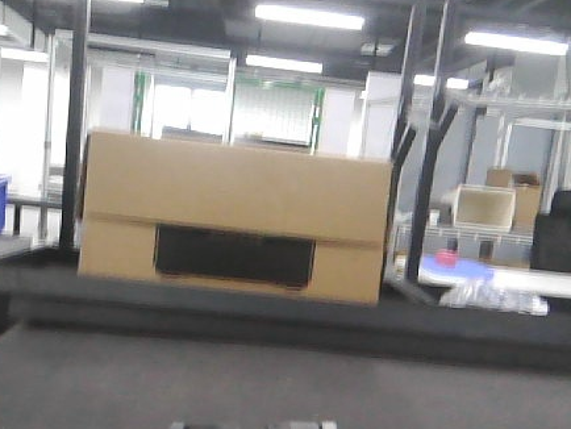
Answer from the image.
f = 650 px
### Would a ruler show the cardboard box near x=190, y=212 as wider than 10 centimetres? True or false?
true

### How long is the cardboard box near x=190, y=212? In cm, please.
43.0 centimetres

